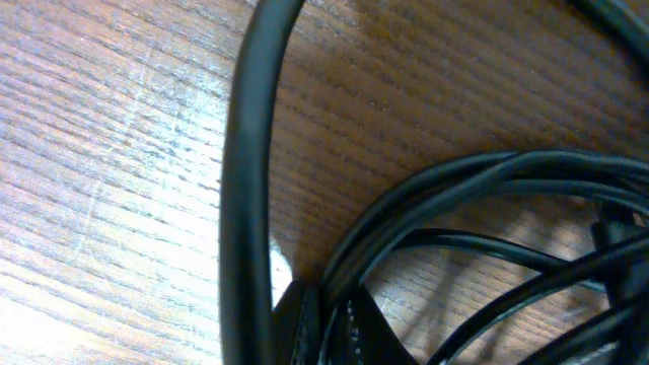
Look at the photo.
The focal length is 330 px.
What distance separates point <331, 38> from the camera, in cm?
7 cm
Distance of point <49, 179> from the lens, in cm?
8 cm
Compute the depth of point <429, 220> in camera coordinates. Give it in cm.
8 cm
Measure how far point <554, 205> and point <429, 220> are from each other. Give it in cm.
3 cm
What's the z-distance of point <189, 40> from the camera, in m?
0.07 m
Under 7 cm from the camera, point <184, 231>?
no
